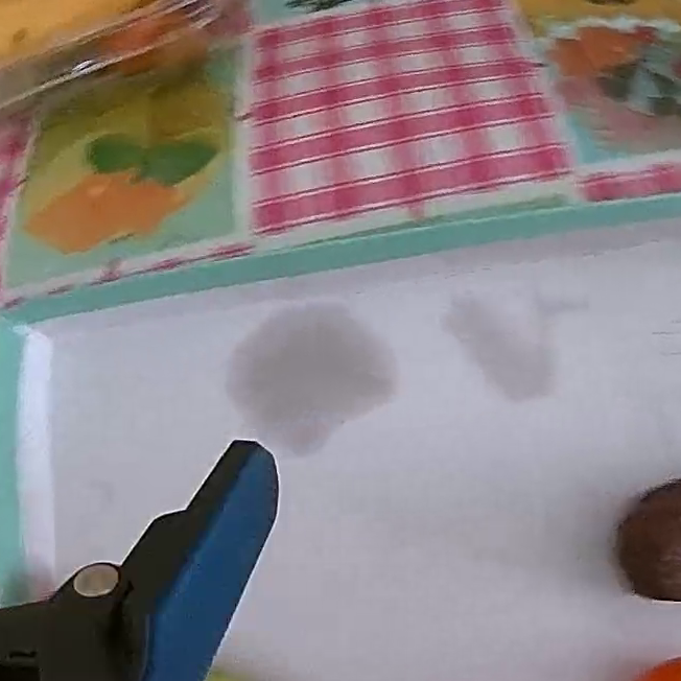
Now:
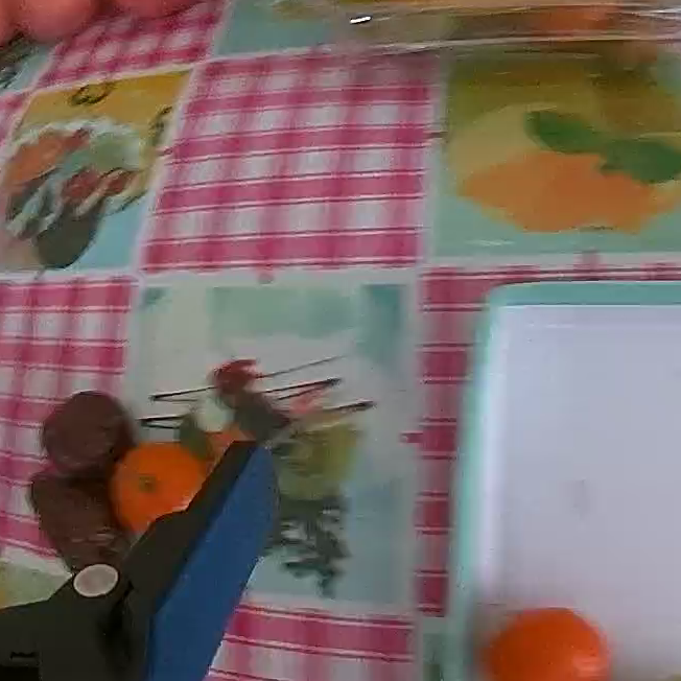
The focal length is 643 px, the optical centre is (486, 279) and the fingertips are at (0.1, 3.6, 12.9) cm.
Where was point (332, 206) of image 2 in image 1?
out of view
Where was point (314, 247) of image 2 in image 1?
out of view
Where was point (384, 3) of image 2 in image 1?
out of view
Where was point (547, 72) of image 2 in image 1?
[115, 98]
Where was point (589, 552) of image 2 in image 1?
[114, 541]
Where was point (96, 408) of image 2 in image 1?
out of view
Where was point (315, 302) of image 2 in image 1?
out of view
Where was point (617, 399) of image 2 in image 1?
[129, 397]
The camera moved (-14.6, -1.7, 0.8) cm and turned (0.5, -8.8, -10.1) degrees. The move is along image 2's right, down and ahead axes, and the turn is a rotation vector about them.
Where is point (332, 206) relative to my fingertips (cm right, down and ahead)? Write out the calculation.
Same point in image 1: out of view, so can't triangulate
Depth by eye ≈ 24.8 cm
Right of the camera ≈ -6.1 cm
Down from the camera ≈ -2.9 cm
Offset = (right, down, depth) - fingertips = (-6.1, -2.9, 24.8) - (0.1, 3.6, 12.9) = (-6.2, -6.5, 11.9) cm
Between the fingers? no
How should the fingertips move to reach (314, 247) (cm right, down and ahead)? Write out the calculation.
Same point in image 1: out of view, so can't triangulate
Depth by eye ≈ 24.2 cm
Right of the camera = (x - centre x) * depth / focal length = (314 - 486) * 24.2 / 643 = -6.5 cm
Down from the camera = (y - centre y) * depth / focal length = (247 - 279) * 24.2 / 643 = -1.2 cm
Offset = (right, down, depth) - fingertips = (-6.5, -1.2, 24.2) - (0.1, 3.6, 12.9) = (-6.6, -4.8, 11.3) cm
Between the fingers? no
